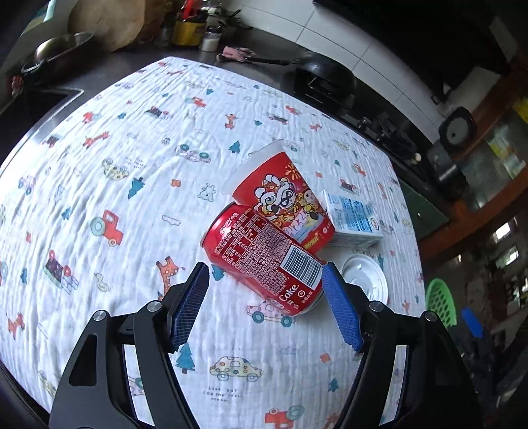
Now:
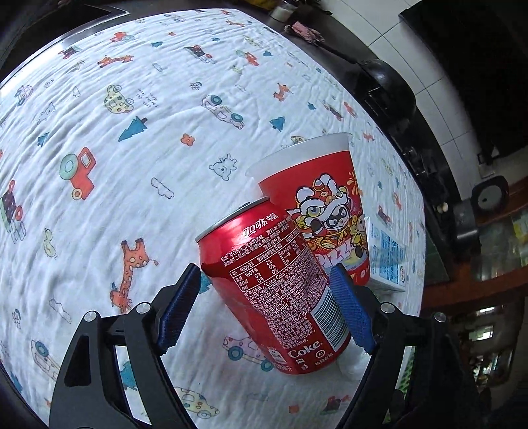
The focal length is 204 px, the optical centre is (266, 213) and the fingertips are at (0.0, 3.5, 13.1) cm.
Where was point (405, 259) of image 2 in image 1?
[374, 212]
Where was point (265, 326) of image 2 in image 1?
[257, 284]
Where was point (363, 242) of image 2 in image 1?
[315, 208]
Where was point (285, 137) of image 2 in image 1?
[244, 156]
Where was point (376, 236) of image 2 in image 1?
[334, 201]
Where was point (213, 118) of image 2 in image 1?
[187, 161]
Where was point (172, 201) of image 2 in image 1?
[181, 226]
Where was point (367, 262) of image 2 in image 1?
[326, 221]
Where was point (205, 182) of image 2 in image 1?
[198, 207]
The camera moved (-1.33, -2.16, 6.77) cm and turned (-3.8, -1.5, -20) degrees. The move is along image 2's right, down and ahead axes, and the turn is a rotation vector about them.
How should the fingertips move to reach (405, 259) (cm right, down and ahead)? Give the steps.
Same point in image 1: (374, 212)
Lens distortion: too large to triangulate
Depth ≈ 22.1 cm
Right of the camera ≈ 18.6 cm
Down from the camera ≈ 6.2 cm
From the fingertips = (right, down, depth) − fingertips = (18.6, 6.2, 22.1) − (0.0, 3.5, 13.1) = (18.6, 2.7, 9.0) cm
Is that point where the fingertips would close? no
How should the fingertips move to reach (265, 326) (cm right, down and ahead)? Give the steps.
Same point in image 1: (257, 284)
Lens distortion: too large to triangulate
Depth ≈ 9.7 cm
Right of the camera ≈ 0.0 cm
Down from the camera ≈ 6.0 cm
From the fingertips = (right, down, depth) − fingertips = (0.0, 6.0, 9.7) − (0.0, 3.5, 13.1) = (0.0, 2.5, -3.4) cm
Is that point where the fingertips would close? maybe
